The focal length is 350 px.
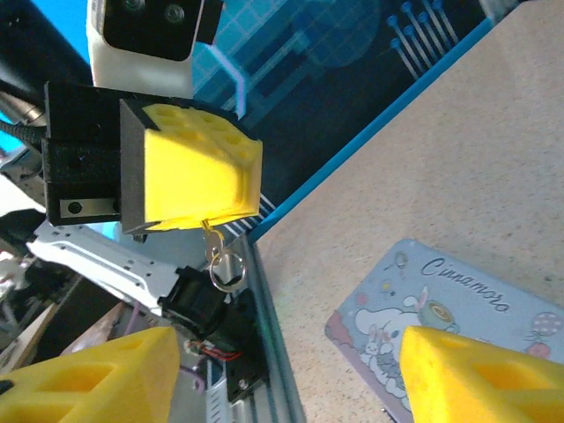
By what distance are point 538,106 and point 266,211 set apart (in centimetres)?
55.0

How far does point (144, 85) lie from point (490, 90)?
561 millimetres

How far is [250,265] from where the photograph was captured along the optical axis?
69.2 cm

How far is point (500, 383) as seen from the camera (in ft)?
0.234

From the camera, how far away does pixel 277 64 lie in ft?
2.301

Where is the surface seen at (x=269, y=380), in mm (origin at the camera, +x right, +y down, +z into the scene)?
(-19, 220, 457)

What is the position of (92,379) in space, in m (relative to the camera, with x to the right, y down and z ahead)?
(-0.041, 0.035, 0.073)

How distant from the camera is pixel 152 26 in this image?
6.19 inches

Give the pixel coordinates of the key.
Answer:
(210, 232)

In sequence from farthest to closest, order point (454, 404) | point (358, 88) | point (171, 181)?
point (358, 88) → point (171, 181) → point (454, 404)

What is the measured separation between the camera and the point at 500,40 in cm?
62.2

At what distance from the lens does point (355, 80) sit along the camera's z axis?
743 mm

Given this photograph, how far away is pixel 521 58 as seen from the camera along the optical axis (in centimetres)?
54.4

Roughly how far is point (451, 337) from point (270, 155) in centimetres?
71.5

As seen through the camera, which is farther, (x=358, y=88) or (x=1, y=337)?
(x=1, y=337)

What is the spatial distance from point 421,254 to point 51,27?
33.2 cm

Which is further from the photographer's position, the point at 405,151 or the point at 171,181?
the point at 405,151

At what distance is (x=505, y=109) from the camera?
1.614 ft

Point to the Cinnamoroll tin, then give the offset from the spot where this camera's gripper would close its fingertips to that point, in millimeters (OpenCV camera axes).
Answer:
(458, 295), offset (138, 29, 179)
